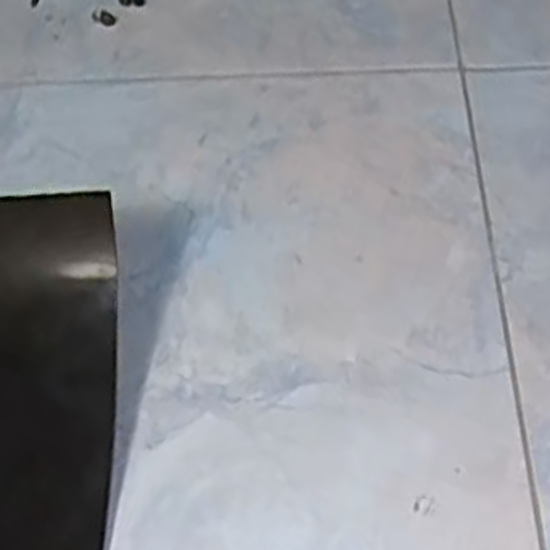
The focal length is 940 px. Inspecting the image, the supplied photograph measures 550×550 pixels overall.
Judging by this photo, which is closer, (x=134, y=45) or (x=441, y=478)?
(x=441, y=478)

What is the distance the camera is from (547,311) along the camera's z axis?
0.463 m

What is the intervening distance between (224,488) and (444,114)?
0.269 m

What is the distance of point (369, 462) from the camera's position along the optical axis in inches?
16.64

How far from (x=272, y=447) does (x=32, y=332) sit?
0.402ft

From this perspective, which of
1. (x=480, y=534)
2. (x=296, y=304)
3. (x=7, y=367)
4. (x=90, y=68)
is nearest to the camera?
(x=480, y=534)

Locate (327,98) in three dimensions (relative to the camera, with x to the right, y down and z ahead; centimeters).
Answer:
(3.3, -10.9, 58.4)

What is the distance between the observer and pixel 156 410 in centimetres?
44.7

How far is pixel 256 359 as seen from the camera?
0.461 metres

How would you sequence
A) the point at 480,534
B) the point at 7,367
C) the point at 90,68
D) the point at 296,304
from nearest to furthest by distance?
the point at 480,534 < the point at 7,367 < the point at 296,304 < the point at 90,68

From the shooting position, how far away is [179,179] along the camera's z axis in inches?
21.50

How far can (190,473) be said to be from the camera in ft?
1.399

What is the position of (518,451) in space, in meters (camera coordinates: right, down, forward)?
(0.111, 0.080, 0.419)

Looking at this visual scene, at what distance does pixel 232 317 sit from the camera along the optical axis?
0.478 metres

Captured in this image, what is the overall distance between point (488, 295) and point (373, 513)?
13.5cm

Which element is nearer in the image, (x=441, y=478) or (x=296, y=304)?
(x=441, y=478)

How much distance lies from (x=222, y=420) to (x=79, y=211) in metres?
0.116

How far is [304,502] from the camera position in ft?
1.351

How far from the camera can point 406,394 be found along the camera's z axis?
1.455 feet

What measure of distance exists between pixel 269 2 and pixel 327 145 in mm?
155

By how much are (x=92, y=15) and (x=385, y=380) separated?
35.2 cm

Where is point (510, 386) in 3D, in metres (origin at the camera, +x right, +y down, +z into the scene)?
(0.112, 0.053, 0.438)

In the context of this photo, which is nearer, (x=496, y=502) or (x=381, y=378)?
(x=496, y=502)
